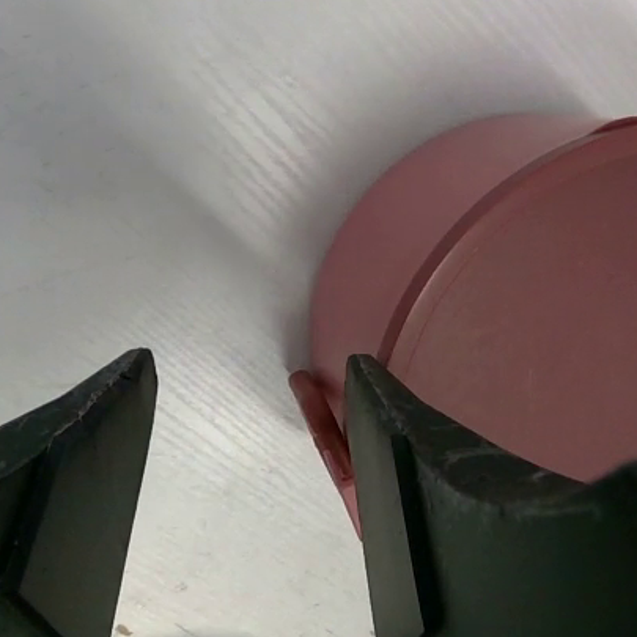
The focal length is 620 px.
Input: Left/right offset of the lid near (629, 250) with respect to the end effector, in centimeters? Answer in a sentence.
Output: I need to move sideways to line up with the lid near (629, 250), and the move is 9.4 centimetres to the right.
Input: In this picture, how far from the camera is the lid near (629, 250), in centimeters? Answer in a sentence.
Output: The scene depth at the lid near (629, 250) is 15.1 centimetres.
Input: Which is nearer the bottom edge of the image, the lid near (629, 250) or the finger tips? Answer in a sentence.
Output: The finger tips are closer to the bottom edge than the lid near (629, 250).
